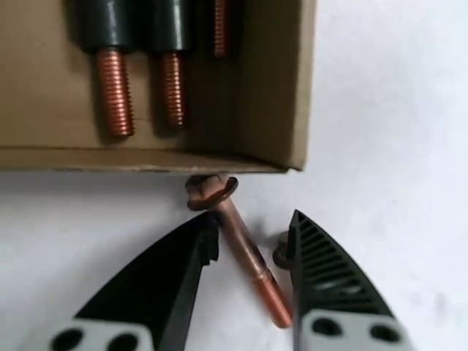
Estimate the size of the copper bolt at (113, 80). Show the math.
Physical size ≈ 3.0 cm
Endpoints: (109, 48), (122, 136)
Size in the image = √((122 − 109)² + (136 − 48)²) = 89 px
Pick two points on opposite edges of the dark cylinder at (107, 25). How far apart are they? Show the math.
Physical size ≈ 2.1 cm
Endpoints: (76, 26), (135, 25)
Size in the image = √((135 − 76)² + (26 − 25)²) = 59 px
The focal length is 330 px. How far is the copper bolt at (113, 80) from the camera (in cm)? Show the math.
Distance = focal length × physical size / size in the image = 330 × 3.0 / 89 = 11.1 cm
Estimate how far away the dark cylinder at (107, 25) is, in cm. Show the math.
Distance = focal length × physical size / size in the image = 330 × 2.1 / 59 = 11.7 cm
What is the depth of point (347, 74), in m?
0.143
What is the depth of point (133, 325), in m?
0.079
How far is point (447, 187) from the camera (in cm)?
15.5
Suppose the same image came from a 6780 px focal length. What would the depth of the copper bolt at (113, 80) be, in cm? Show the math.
Distance = focal length × physical size / size in the image = 6780 × 3.0 / 89 = 228.5 cm
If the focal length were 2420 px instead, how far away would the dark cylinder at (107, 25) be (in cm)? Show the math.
Distance = focal length × physical size / size in the image = 2420 × 2.1 / 59 = 86.1 cm
